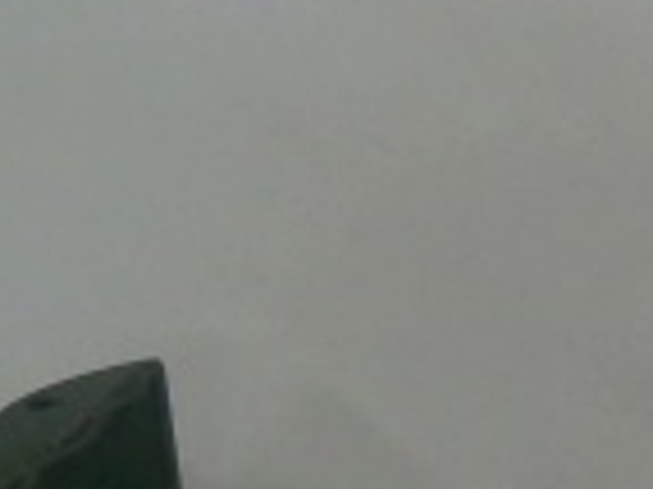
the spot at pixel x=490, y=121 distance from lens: 12.3 cm
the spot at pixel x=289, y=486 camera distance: 10.5 cm
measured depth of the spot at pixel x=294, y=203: 12.3 cm
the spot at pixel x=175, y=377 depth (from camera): 11.5 cm
